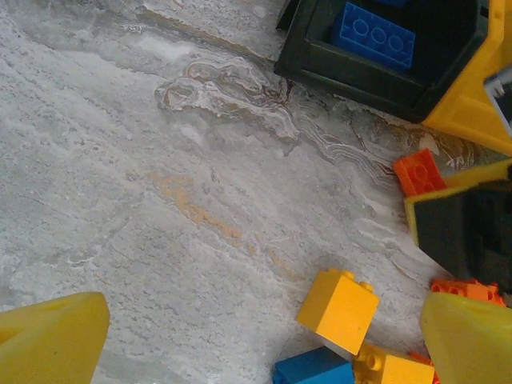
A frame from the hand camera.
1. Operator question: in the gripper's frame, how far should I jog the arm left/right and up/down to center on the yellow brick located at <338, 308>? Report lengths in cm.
In the gripper's own frame, pointing the fingers straight at the yellow brick located at <338, 308> calls for a shift of 4.6 centimetres to the right and 7.4 centimetres down.
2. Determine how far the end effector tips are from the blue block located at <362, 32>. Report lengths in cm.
The blue block located at <362, 32> is 22.8 centimetres away.
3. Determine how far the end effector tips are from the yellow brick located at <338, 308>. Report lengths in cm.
The yellow brick located at <338, 308> is 11.4 centimetres away.
